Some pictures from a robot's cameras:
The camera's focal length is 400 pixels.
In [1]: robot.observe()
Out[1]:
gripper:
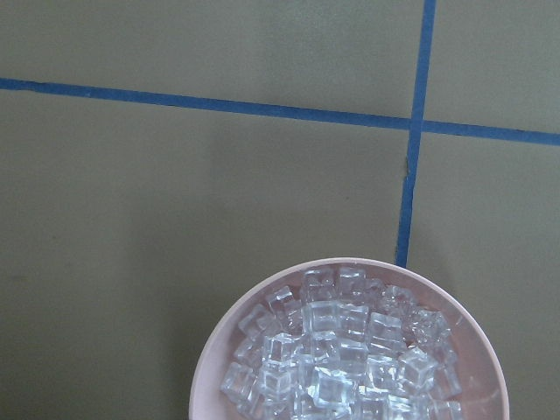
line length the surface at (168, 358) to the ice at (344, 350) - 16.5 cm
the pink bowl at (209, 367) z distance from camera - 27.5 cm
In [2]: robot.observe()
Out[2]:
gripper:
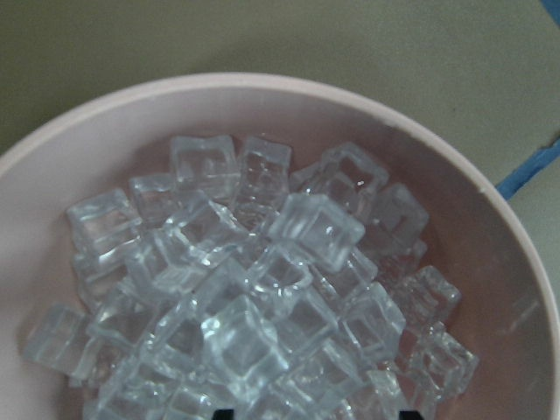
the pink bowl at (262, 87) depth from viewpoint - 10.5 cm
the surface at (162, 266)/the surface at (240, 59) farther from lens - the surface at (240, 59)
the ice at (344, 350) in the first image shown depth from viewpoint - 28.7 cm
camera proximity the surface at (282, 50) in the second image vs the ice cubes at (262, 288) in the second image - the ice cubes at (262, 288) in the second image
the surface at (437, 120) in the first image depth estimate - 35.1 cm
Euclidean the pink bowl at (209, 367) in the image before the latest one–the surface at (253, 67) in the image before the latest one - 24.8 cm
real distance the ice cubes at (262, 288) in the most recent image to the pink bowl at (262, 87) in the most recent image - 7.4 cm
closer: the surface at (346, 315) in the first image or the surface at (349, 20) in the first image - the surface at (346, 315) in the first image
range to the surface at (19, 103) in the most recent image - 19.9 cm
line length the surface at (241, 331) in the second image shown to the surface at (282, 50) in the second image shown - 13.5 cm
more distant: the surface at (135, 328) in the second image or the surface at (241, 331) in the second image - the surface at (135, 328) in the second image
